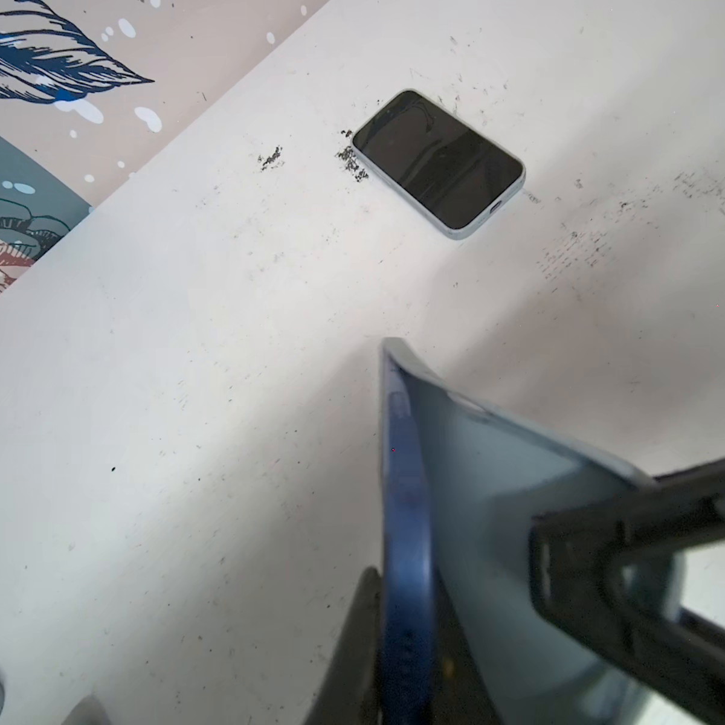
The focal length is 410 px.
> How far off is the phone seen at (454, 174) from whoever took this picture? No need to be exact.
31 cm
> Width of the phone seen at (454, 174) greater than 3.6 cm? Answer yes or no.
yes
